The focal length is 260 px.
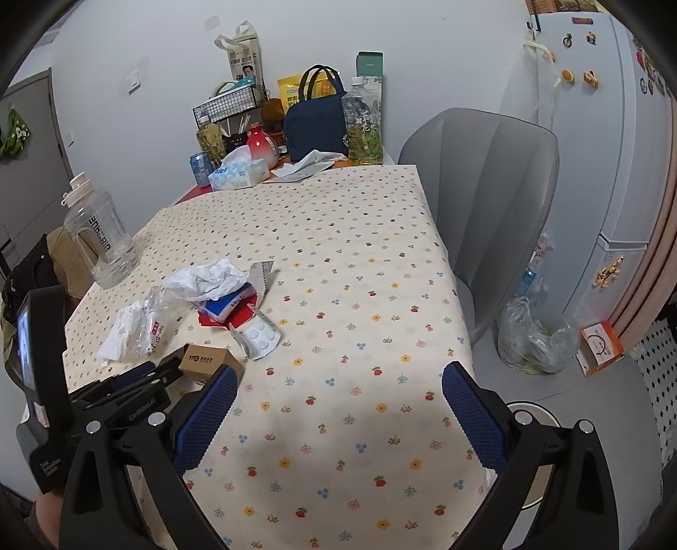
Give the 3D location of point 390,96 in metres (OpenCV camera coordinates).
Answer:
(0.197, -0.733, 0.768)

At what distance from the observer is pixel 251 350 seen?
0.228m

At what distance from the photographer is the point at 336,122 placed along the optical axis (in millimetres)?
578

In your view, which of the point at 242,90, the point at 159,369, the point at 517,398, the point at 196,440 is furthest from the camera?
the point at 517,398

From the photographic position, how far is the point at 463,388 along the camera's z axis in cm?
8.8

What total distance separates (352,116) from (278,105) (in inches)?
18.42

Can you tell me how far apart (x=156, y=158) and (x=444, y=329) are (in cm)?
137.4

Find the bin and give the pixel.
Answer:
[543,417]

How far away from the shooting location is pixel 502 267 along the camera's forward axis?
1.553 ft

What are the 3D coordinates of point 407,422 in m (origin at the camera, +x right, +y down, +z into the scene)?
(0.049, 0.094, 0.163)

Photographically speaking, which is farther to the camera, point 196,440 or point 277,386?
point 277,386

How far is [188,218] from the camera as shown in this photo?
513 millimetres

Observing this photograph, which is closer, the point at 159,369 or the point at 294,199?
the point at 159,369

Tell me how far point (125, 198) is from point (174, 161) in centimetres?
46.0

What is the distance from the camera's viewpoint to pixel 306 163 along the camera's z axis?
0.624 m

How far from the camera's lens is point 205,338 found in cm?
24.5

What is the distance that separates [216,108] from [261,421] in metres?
0.998

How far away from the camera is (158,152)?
893 mm
